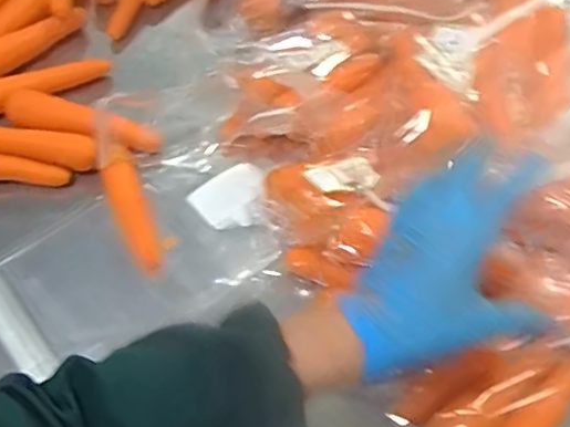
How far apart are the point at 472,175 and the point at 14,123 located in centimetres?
56.7

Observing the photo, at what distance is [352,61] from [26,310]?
0.453 meters

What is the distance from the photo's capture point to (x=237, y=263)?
0.690 metres

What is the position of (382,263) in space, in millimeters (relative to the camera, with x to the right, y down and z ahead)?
(62, 32, 424)

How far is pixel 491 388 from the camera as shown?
0.598m

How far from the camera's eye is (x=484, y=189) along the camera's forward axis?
0.415m

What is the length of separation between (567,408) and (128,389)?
419 millimetres

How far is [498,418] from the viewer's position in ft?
1.911

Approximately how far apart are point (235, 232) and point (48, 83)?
312mm

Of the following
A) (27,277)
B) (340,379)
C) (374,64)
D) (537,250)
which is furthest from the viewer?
(374,64)

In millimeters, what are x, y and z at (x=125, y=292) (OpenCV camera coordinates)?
(-167, 83, 676)

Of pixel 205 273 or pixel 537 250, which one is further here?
pixel 205 273

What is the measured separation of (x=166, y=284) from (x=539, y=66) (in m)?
0.455

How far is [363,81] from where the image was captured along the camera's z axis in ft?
2.483

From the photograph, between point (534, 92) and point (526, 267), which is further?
point (534, 92)

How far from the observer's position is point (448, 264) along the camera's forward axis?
0.406m

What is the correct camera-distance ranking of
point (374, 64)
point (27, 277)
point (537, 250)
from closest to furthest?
point (537, 250) < point (27, 277) < point (374, 64)

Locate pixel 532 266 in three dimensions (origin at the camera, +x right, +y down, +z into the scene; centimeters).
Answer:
(22.6, 4.8, 60.9)

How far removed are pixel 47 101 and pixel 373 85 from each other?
386 millimetres

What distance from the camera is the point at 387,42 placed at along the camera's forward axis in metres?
0.753

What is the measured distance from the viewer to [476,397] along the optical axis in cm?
59.4

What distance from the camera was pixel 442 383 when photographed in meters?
0.603

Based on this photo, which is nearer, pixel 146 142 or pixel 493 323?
pixel 493 323
